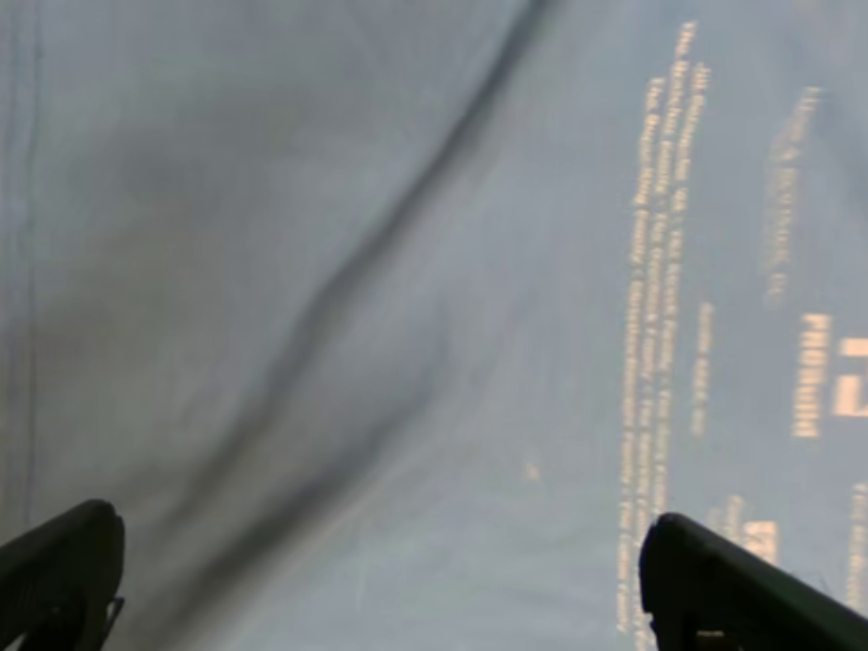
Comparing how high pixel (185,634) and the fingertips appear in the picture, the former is lower.
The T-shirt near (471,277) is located 14 centimeters from the end effector's fingertips.
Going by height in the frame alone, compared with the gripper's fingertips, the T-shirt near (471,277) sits higher.
